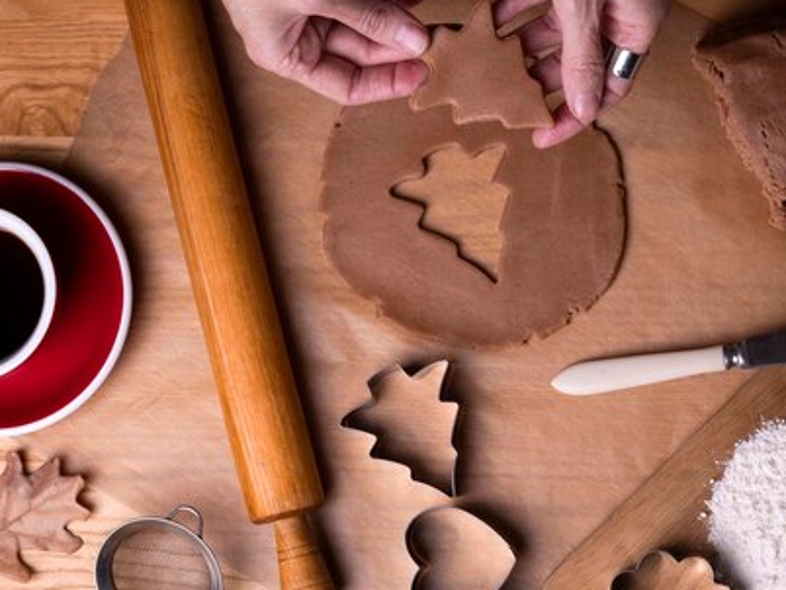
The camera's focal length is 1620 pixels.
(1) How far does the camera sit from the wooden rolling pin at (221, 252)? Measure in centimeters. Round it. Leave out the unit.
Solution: 86
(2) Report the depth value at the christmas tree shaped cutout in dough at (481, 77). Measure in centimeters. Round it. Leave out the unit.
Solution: 88
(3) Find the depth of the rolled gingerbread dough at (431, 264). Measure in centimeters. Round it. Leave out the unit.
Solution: 91
